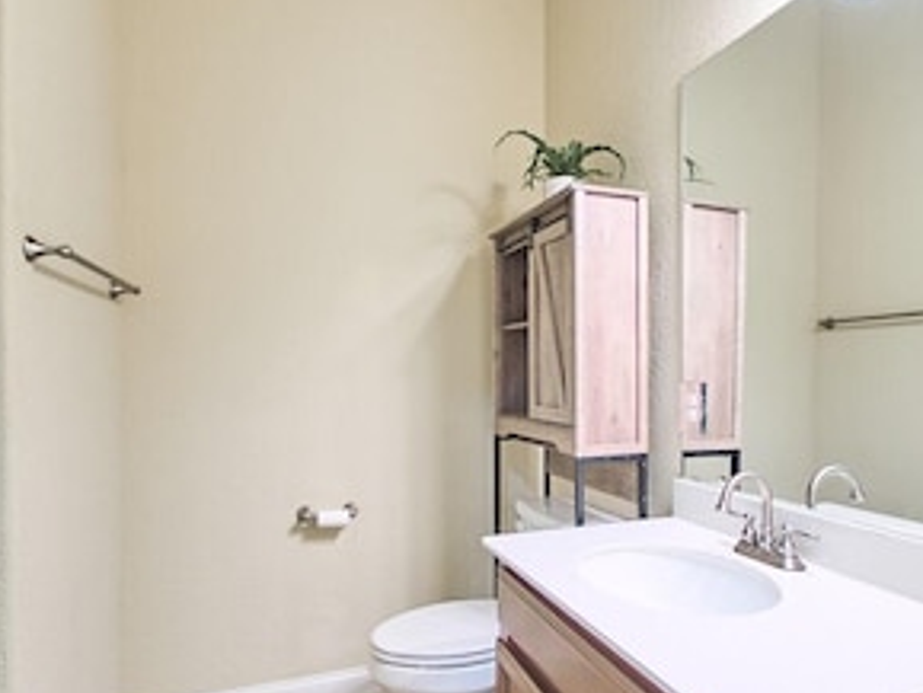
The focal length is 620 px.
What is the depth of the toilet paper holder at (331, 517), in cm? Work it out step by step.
Endpoints: (295, 520), (358, 517)
Physical size ≈ 20.2 cm
Size in pixels = √((358 - 295)² + (520 - 517)²) = 63 px
Depth = focal length × physical size / size in pixels = 620 × 20.2 / 63 = 198.8 cm
